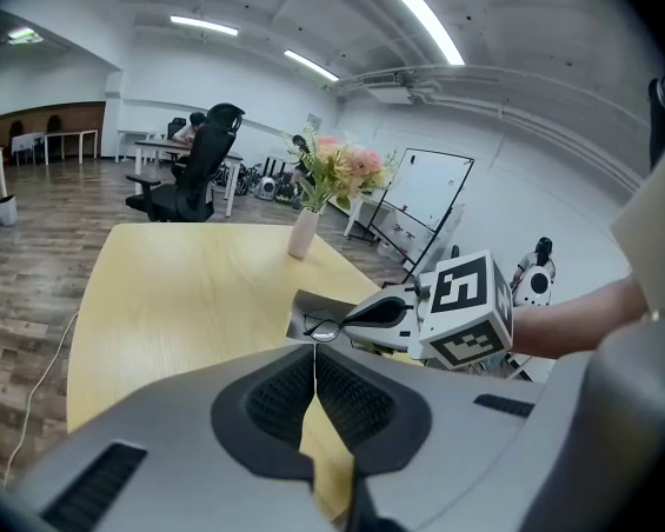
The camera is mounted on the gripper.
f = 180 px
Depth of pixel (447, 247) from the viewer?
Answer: approx. 2.86 m
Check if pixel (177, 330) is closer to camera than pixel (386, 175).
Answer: yes
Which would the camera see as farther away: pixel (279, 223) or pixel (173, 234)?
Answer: pixel (279, 223)
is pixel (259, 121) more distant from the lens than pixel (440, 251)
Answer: yes
